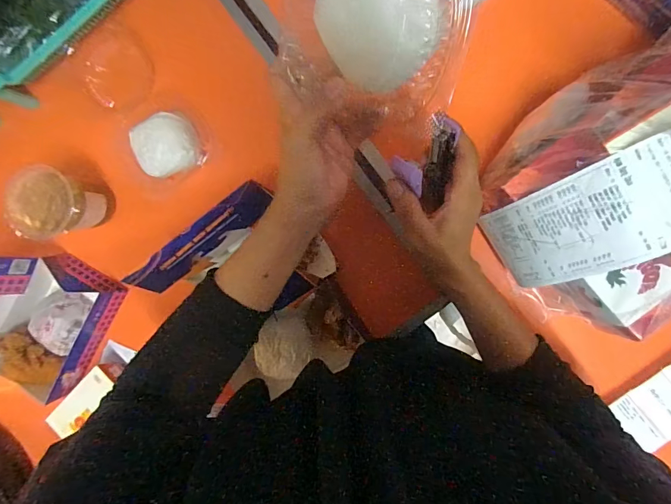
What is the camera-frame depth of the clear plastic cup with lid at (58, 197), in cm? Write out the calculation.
Edge pixels: (3, 204), (114, 204)
Actual size across the line of sight ≈ 14.7 cm
Size in pixels = 114 − 3 = 111 px
Focal length ≈ 400 px
Depth = focal length × actual size / size in pixels = 400 × 14.7 / 111 = 53.0 cm
